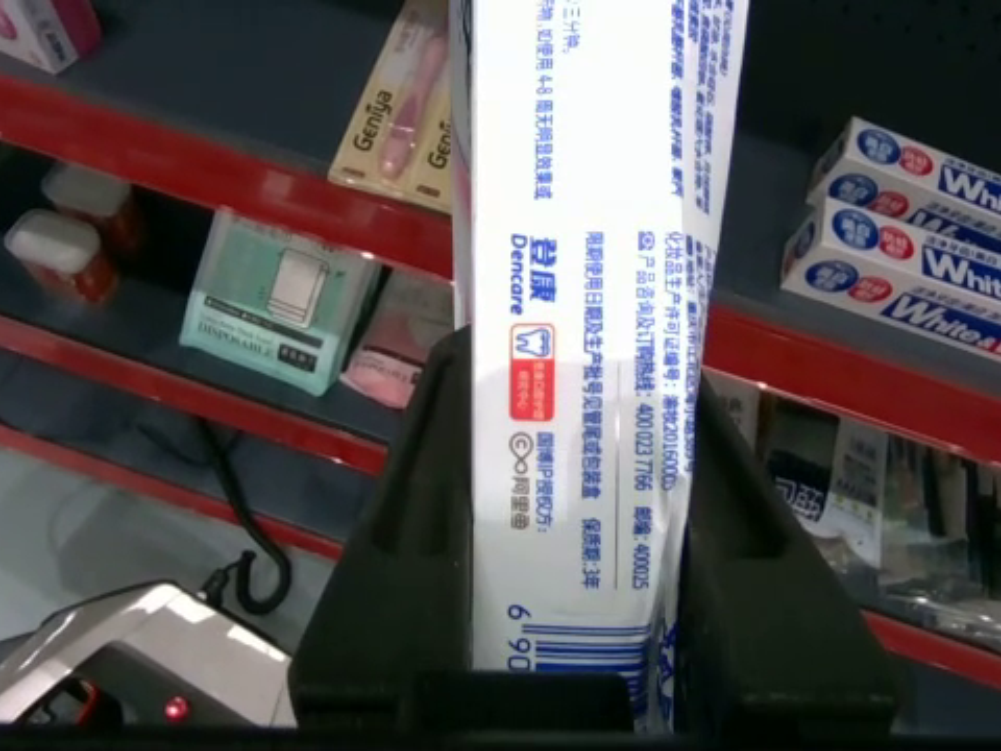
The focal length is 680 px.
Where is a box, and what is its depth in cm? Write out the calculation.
Location: (883, 270)
Endpoints: (965, 350), (997, 255)
Size in the image = sqrt((997 - 965)**2 + (350 - 255)**2) = 100 px
True size ~ 5.3 cm
Depth = focal length * true size / size in the image = 680 * 5.3 / 100 = 36.0 cm
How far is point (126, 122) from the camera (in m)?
0.392
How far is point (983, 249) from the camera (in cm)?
36.2
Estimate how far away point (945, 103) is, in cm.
48.7
